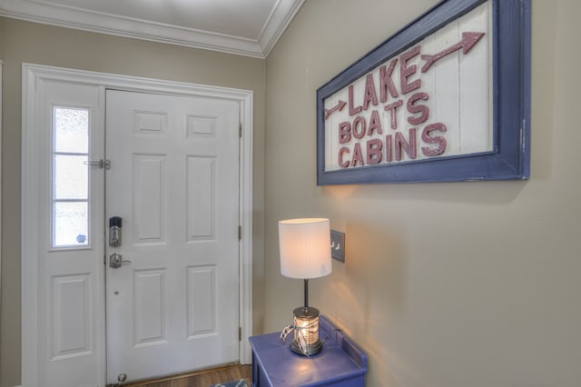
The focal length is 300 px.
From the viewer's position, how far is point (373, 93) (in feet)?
3.37

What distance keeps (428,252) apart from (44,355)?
2.30 metres

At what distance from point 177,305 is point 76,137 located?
1296 millimetres

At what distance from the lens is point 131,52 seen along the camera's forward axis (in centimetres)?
201

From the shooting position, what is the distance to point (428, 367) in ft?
2.73

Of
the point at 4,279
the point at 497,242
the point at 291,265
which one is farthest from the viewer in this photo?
the point at 4,279

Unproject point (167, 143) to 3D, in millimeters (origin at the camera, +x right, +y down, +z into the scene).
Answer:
(-857, -345, 2088)

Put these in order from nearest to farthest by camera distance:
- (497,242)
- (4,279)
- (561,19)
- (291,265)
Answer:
(561,19) < (497,242) < (291,265) < (4,279)

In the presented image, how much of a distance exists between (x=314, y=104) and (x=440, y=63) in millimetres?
761

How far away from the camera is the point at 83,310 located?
1925 mm

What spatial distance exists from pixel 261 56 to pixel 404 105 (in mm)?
1695

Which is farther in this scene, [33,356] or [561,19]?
[33,356]

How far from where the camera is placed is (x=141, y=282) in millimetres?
2047

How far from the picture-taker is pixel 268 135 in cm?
223

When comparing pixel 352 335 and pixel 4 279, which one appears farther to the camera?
pixel 4 279

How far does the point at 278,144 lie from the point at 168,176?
799 millimetres

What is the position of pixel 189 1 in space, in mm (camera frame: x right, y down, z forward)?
(-594, -1127, 1760)

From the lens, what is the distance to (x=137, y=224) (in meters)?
2.03

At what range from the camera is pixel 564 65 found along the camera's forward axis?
550 mm

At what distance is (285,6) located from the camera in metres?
1.74

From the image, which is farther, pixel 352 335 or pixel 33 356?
pixel 33 356

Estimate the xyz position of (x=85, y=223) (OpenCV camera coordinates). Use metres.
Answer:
(-1.31, 0.19, 1.92)

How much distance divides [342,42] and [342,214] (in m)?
0.72
